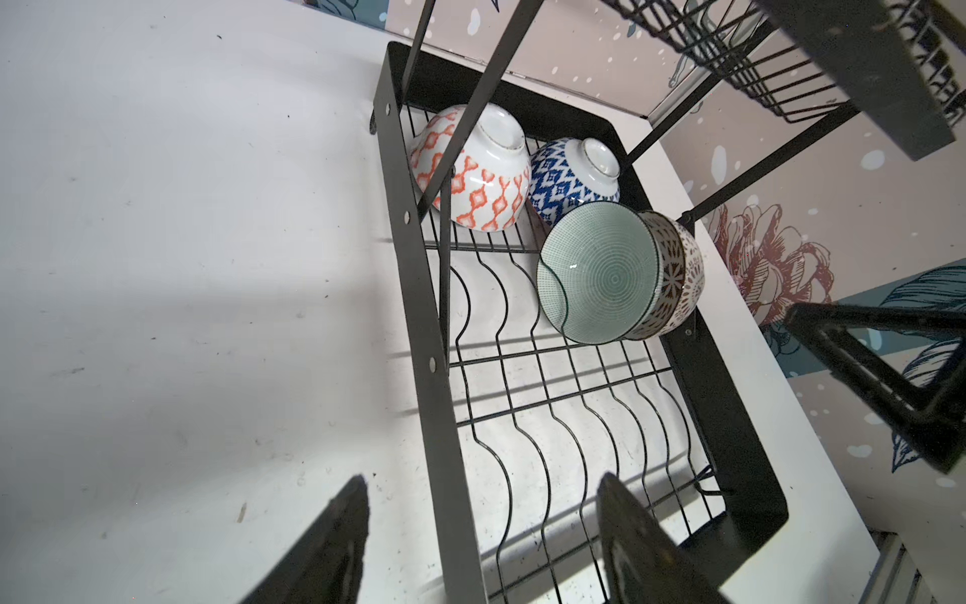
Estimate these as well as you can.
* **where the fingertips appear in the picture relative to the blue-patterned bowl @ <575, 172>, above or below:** Below.
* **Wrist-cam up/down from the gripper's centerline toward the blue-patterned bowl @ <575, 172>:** Up.
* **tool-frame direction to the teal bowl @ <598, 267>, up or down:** Down.
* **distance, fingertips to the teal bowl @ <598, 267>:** 24.4 centimetres.
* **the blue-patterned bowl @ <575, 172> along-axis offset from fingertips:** 28.0 centimetres.
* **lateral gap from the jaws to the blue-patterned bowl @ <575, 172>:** Right: 9.2 centimetres.
